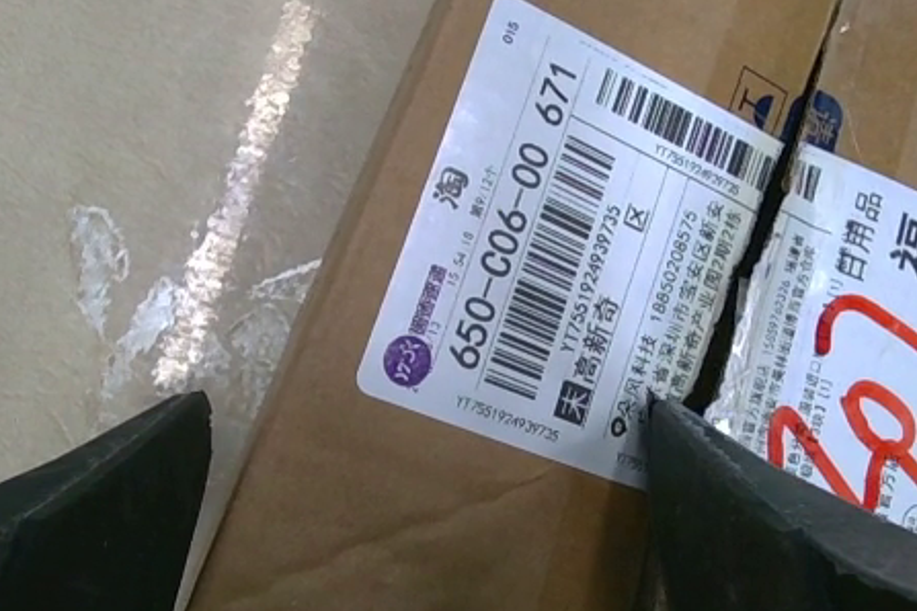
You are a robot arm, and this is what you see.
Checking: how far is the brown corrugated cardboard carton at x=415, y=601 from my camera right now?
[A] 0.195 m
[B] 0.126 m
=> B
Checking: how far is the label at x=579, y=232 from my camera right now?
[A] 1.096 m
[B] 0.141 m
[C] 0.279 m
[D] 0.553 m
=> B
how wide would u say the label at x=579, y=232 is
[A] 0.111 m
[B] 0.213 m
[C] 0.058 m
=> C
